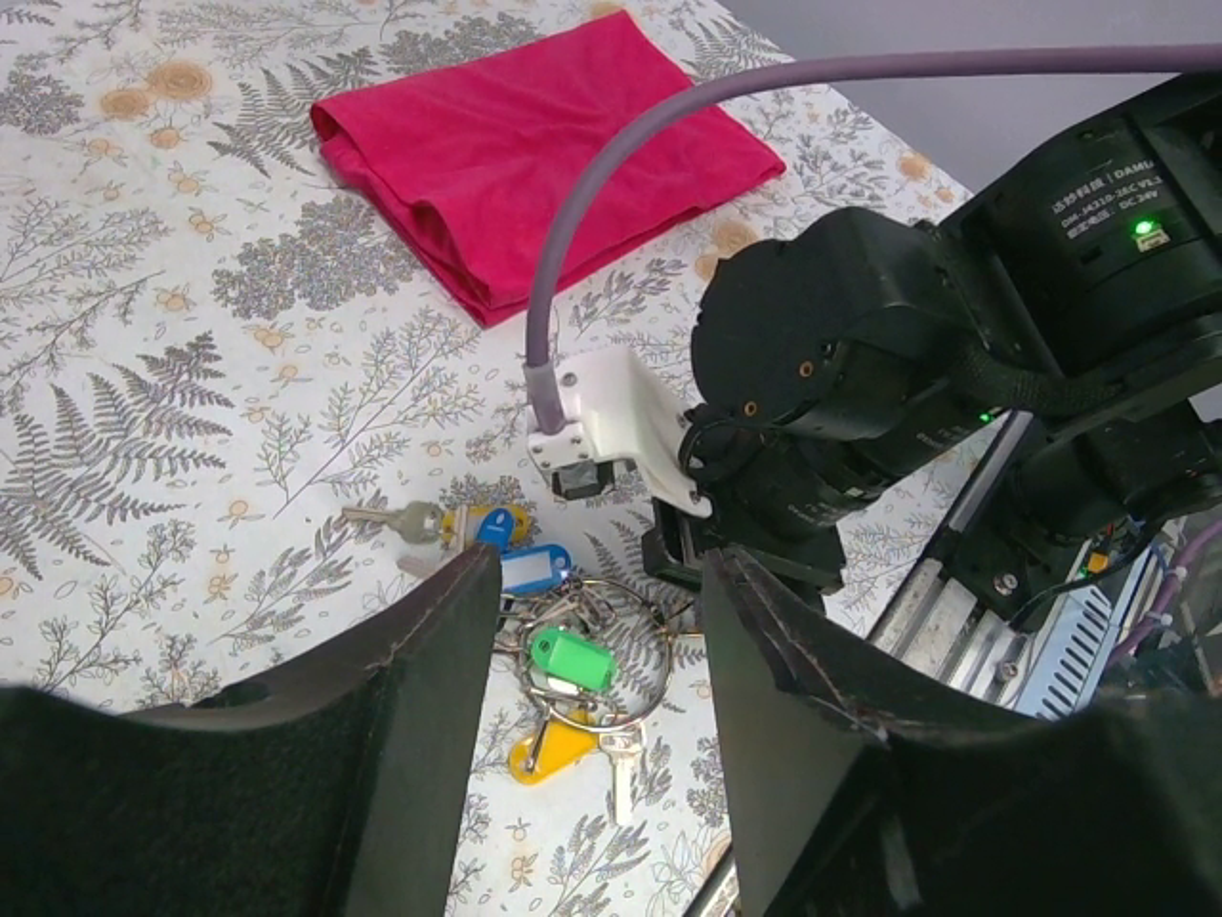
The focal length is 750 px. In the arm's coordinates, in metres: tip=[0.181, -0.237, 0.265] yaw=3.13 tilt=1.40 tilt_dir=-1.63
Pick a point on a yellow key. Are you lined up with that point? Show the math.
Yellow key: pixel (566, 744)
Spot straight below the gripper: (474, 754)
Error right in the picture ≈ 0.045 m
Error up in the picture ≈ 0.007 m
Picture right, in the arm's axes = (cos(yaw), sin(yaw)) = (cos(3.13), sin(3.13)) = (-1.000, 0.012)
Picture up, in the arm's axes = (-sin(yaw), cos(yaw)) = (-0.012, -1.000)
Move = error right × picture right + error up × picture up = 0.045 × (-1.000, 0.012) + 0.007 × (-0.012, -1.000) = (-0.045, -0.006) m
Goal = tip + move = (0.181, -0.237) + (-0.045, -0.006) = (0.136, -0.243) m
Distance to move = √((-0.045)² + (-0.006)²) = 0.045 m
Lined up (within 0.02 m)? 0.045 ≥ 0.02, so no
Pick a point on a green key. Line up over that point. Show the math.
Green key: pixel (575, 660)
Spot straight below the gripper: (474, 754)
Error right in the picture ≈ 0.047 m
Error up in the picture ≈ 0.047 m
Picture right, in the arm's axes = (cos(yaw), sin(yaw)) = (cos(3.13), sin(3.13)) = (-1.000, 0.012)
Picture up, in the arm's axes = (-sin(yaw), cos(yaw)) = (-0.012, -1.000)
Move = error right × picture right + error up × picture up = 0.047 × (-1.000, 0.012) + 0.047 × (-0.012, -1.000) = (-0.048, -0.046) m
Goal = tip + move = (0.181, -0.237) + (-0.048, -0.046) = (0.133, -0.283) m
Distance to move = √((-0.048)² + (-0.046)²) = 0.066 m
Lined up already (within 0.02 m)? 0.066 ≥ 0.02, so no
